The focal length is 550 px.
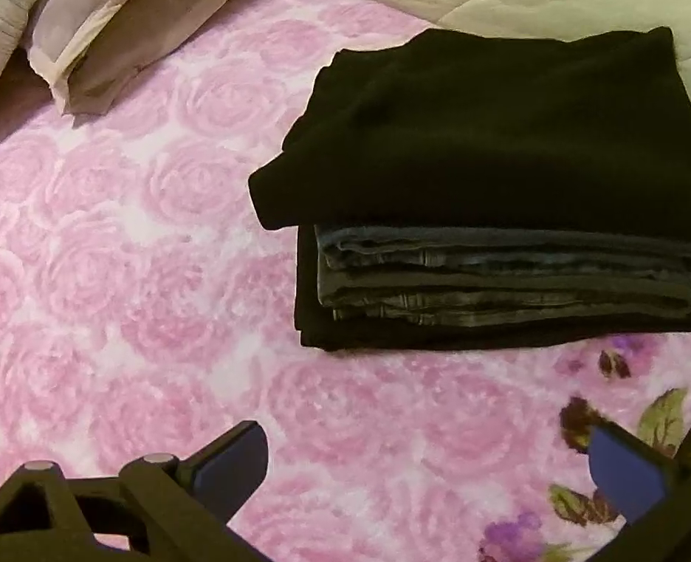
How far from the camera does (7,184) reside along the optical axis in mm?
582

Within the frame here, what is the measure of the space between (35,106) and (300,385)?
54.9 cm

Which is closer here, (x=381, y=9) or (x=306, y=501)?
(x=306, y=501)

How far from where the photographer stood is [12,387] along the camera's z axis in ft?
1.537

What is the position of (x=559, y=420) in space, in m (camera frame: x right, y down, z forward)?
(0.170, 0.112, 0.406)

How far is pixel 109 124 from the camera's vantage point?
58.3cm

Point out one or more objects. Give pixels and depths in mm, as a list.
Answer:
- pink rose bedspread (71, 297): 512 mm
- folded black garment (506, 135): 350 mm

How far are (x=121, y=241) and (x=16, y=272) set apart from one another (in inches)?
5.42

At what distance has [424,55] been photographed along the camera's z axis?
1.347 ft

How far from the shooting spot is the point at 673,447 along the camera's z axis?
0.391 meters

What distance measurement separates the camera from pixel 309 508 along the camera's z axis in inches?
15.47

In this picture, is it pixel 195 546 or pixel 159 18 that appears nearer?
pixel 195 546

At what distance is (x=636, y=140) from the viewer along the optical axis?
1.203ft

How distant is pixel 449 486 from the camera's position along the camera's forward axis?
15.56 inches

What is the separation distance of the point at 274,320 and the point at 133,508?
38.6cm

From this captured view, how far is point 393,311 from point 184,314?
0.200 meters

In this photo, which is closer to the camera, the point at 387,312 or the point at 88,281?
the point at 387,312

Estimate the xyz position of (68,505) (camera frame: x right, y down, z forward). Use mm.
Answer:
(-50, 37, 82)
